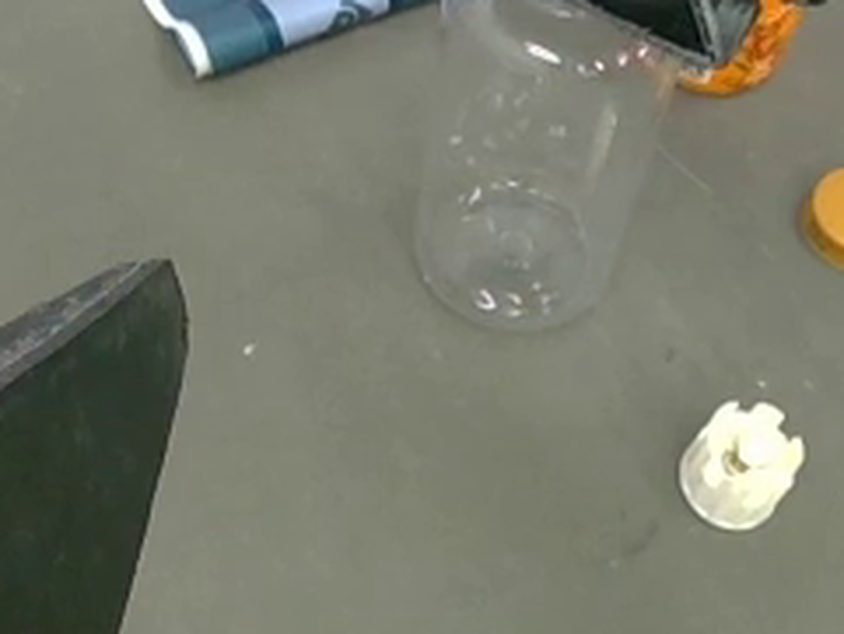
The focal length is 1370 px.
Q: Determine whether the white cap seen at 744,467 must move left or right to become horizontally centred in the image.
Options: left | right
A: left
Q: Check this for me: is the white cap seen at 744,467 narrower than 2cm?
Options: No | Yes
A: No
